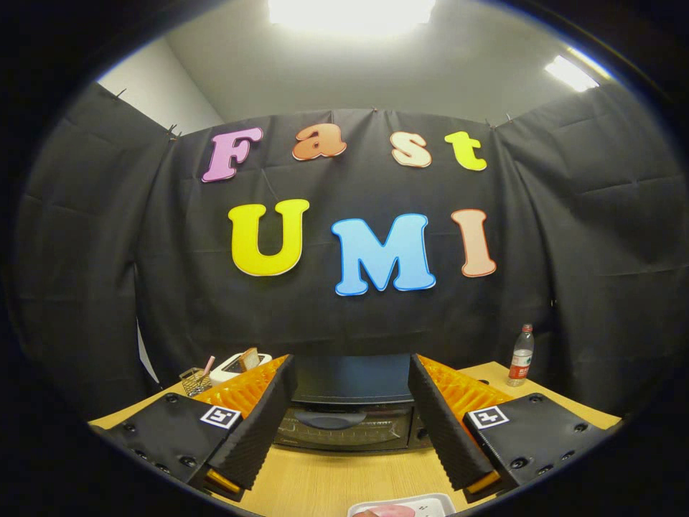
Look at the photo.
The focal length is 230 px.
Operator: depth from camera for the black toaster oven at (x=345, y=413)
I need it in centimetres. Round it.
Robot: Approximately 27 cm
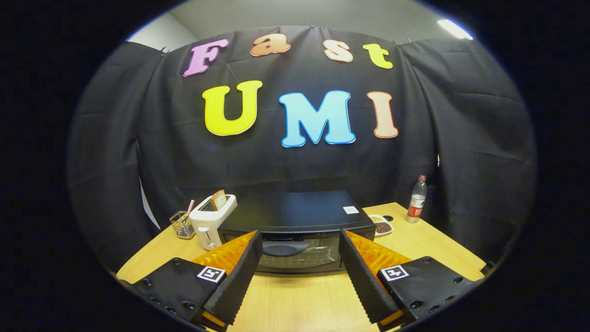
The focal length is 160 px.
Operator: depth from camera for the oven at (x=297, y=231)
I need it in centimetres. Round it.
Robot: Approximately 30 cm
